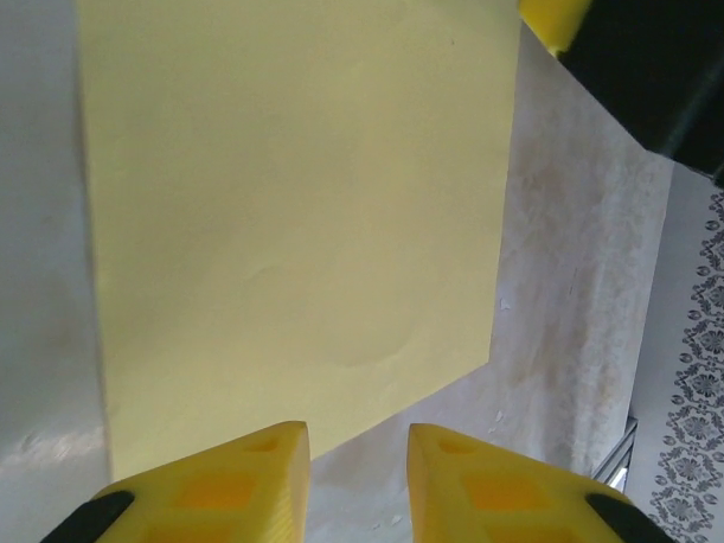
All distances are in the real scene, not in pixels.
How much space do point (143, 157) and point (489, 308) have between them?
0.191m

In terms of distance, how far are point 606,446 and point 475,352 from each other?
15.72 inches

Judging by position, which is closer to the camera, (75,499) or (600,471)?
(75,499)

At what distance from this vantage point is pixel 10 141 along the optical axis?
8.5 centimetres

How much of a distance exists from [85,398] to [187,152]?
0.061 meters

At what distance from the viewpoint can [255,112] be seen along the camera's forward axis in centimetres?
12.3

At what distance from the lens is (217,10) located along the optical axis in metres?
0.110

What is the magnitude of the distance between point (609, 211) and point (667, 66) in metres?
0.312

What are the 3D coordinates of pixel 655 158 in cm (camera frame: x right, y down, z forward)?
(30.6, -11.8, 48.7)

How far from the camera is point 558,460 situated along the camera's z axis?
39.8 cm

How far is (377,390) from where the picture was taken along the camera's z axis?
0.184 meters

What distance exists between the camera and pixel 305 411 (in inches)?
6.10

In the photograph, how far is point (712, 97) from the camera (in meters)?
0.106

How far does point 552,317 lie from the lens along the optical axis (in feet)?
1.067

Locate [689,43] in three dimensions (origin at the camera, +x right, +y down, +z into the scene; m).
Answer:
(0.073, -0.051, 0.104)

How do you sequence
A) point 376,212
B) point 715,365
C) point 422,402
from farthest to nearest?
point 715,365 → point 422,402 → point 376,212

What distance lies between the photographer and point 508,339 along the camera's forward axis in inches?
10.76

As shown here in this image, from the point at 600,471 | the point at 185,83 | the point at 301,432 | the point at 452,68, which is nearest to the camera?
the point at 301,432

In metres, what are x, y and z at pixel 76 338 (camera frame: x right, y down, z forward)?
(-0.061, 0.014, 0.098)

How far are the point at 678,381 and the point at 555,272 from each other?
1.513 feet

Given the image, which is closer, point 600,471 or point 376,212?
point 376,212

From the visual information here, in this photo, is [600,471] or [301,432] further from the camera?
[600,471]

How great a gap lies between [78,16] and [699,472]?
0.797 m
